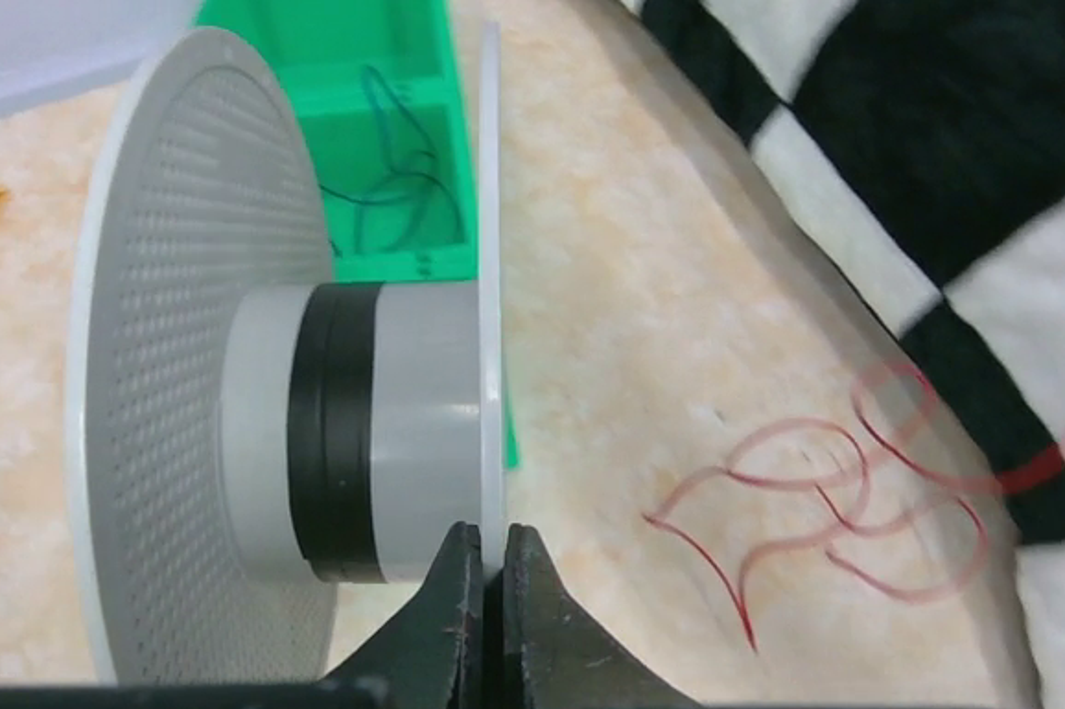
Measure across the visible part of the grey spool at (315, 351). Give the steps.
True size ≈ 6.6 cm
Endpoints: (68, 360), (498, 346)
Size in pixels = √((498 − 68)² + (360 − 346)²) = 430 px
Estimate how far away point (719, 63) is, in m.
0.502
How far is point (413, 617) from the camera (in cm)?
9.9
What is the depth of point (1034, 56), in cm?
36.8
